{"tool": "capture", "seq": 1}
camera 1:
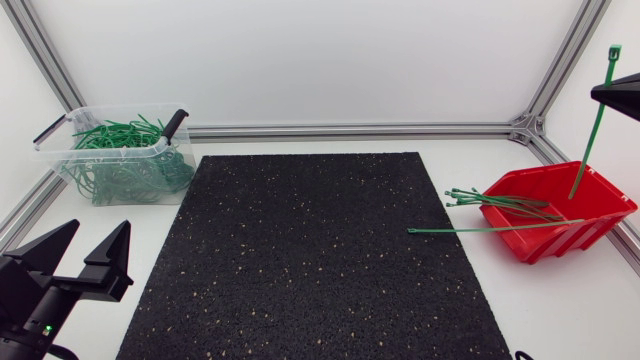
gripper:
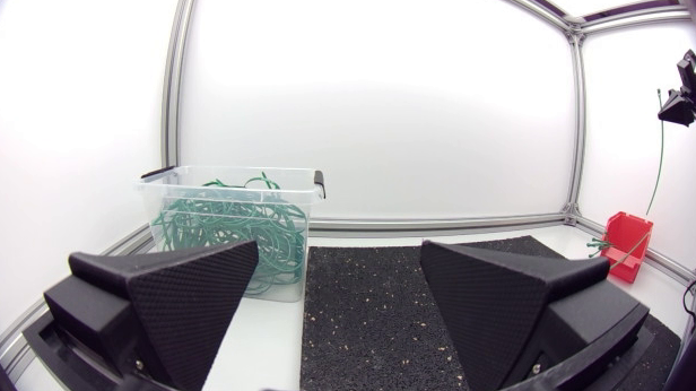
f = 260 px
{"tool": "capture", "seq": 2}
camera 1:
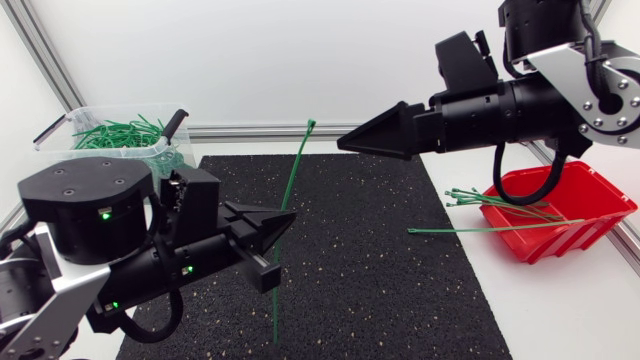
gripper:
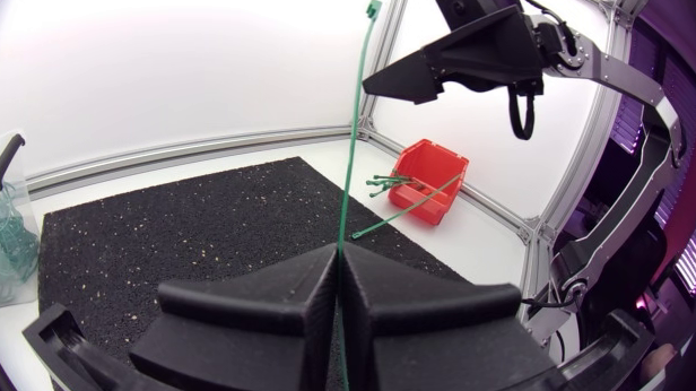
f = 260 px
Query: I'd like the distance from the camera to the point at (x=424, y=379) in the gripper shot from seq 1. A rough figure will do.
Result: 0.21 metres.
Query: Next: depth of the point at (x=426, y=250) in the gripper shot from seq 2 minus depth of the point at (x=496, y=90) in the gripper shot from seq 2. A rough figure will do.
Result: Roughly -0.14 metres.
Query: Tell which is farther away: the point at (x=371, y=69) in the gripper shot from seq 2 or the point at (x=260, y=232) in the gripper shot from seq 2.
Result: The more distant is the point at (x=371, y=69) in the gripper shot from seq 2.
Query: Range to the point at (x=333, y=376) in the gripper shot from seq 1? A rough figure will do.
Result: The depth is 0.22 metres.
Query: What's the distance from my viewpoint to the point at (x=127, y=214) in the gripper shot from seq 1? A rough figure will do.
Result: Depth: 0.39 metres.
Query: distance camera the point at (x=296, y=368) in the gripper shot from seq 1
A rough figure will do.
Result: 0.23 metres from the camera.
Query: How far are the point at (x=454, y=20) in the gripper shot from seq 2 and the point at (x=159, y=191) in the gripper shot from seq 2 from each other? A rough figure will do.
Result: About 0.49 metres, straight-line.
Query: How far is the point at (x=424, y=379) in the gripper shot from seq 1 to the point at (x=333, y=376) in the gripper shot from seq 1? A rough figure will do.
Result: Looks like 0.09 metres.
